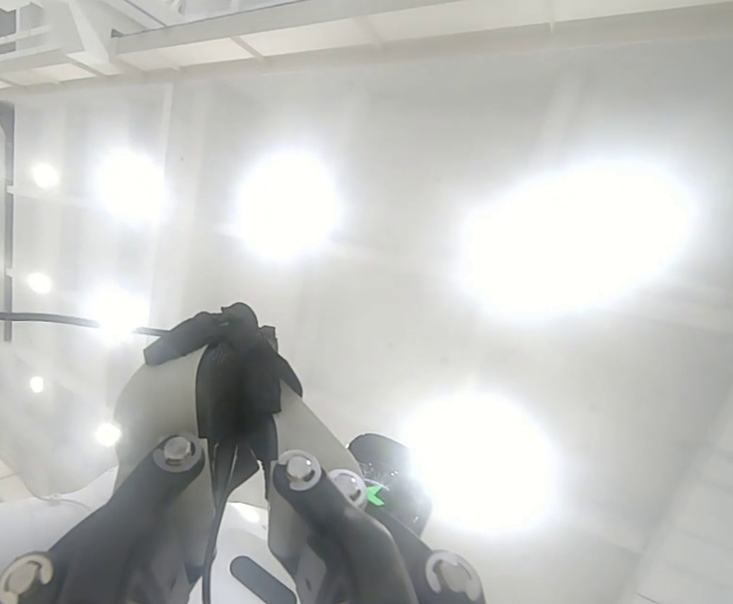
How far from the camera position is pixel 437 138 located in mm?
4290

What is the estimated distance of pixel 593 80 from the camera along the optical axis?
13.636 ft

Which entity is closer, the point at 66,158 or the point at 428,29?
the point at 428,29

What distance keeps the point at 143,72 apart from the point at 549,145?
418.1cm

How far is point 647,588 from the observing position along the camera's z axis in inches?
183.17

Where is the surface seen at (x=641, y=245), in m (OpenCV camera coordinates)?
(2.138, -0.390, 4.384)

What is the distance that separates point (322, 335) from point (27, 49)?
479.8 centimetres

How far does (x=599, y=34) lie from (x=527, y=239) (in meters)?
1.477

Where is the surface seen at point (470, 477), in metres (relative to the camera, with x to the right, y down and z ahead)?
(1.017, 1.875, 4.669)

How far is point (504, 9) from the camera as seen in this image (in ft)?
12.371

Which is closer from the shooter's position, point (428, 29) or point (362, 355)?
point (428, 29)

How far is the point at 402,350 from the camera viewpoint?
458.5cm

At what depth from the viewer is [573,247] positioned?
4427 millimetres

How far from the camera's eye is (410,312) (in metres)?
4.524

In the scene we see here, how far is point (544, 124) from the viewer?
4222 mm

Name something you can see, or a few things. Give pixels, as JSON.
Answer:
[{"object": "zip tie", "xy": [66, 319]}]

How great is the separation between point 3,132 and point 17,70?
810mm
